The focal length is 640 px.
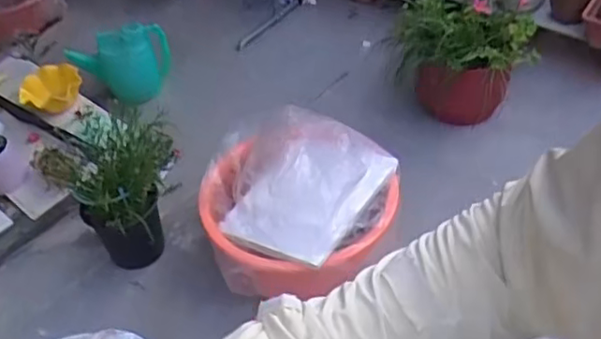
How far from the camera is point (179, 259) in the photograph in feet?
6.562

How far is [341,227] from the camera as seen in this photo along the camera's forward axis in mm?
1584

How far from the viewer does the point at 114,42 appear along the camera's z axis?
2377 mm

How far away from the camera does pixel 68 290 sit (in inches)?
70.61

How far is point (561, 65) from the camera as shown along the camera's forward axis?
2.412 m

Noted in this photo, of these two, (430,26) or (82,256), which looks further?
(430,26)

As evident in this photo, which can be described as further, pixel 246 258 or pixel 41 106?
pixel 41 106

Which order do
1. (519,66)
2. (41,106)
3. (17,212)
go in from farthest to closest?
(519,66) → (41,106) → (17,212)

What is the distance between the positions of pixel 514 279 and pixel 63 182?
1.623m

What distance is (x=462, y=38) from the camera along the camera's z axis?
2396mm

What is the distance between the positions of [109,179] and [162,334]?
0.541 meters

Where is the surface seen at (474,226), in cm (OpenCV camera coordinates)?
(10.3, 3.4, 37.8)

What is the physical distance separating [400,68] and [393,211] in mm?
1251

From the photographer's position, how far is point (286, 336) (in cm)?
34.8

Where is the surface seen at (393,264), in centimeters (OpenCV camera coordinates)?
(5.6, 5.7, 38.3)

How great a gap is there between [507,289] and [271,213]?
133.7 cm

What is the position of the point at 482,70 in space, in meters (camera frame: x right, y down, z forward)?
(0.660, -0.358, 2.311)

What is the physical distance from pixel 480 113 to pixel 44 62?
165.4 centimetres

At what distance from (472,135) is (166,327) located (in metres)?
1.397

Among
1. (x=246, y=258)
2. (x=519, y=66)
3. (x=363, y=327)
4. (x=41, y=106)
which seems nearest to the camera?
(x=363, y=327)

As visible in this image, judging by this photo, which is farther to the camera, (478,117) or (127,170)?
(478,117)

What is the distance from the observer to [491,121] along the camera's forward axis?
2.555 m

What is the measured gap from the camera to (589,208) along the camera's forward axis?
0.276 metres
